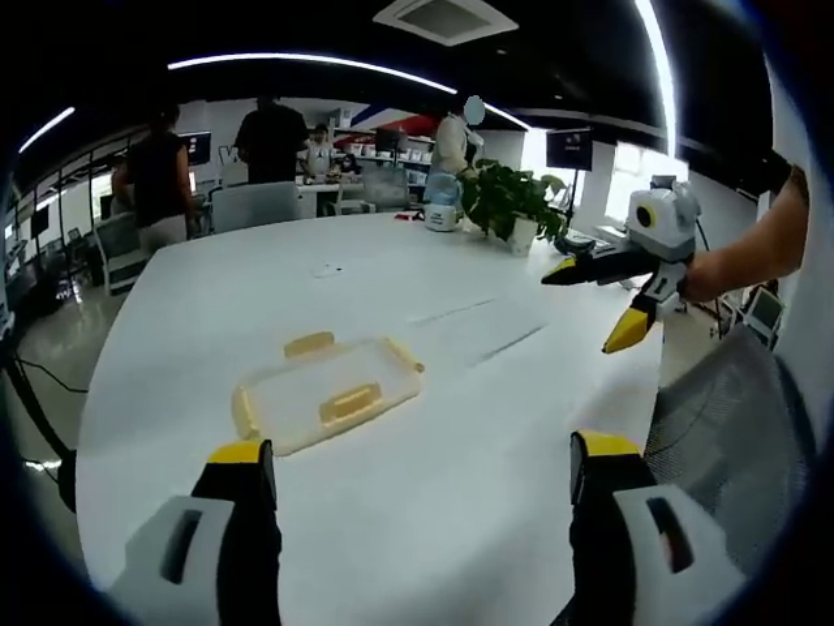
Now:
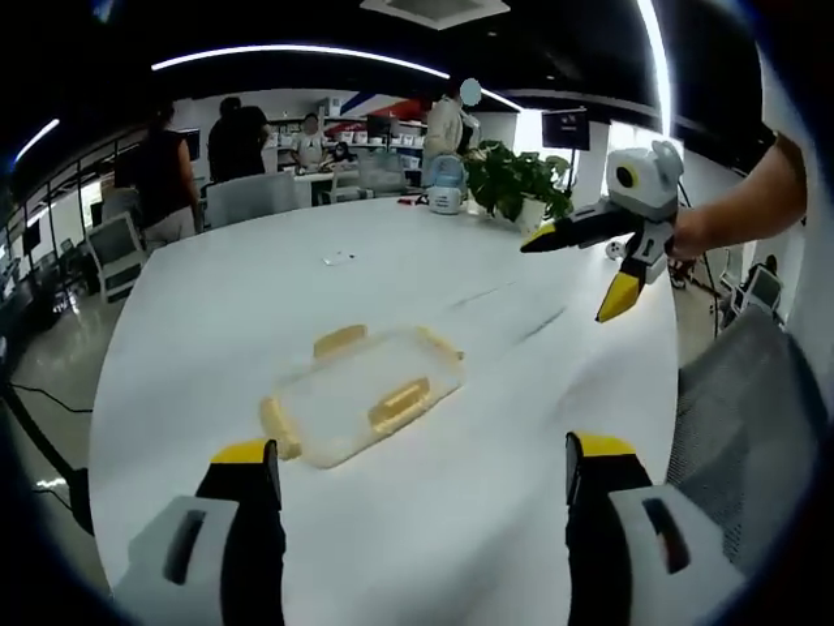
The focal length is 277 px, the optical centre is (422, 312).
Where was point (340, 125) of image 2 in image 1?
[350, 137]
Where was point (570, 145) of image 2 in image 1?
[573, 165]
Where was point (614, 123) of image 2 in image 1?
[620, 144]
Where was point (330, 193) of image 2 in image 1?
[335, 205]
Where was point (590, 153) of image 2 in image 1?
[593, 173]
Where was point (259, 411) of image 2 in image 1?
[231, 402]
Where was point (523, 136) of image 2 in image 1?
[528, 155]
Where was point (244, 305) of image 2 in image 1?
[233, 308]
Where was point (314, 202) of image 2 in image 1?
[319, 213]
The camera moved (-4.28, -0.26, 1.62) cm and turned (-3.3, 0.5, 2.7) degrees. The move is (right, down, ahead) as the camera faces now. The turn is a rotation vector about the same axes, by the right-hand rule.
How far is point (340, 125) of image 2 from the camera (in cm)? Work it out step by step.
In image 1: (350, 137)
Lens distortion: too large to triangulate
Estimated depth ≈ 395.8 cm
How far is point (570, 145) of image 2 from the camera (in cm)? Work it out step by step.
In image 1: (573, 165)
Lens distortion: too large to triangulate
Estimated depth ≈ 170.5 cm
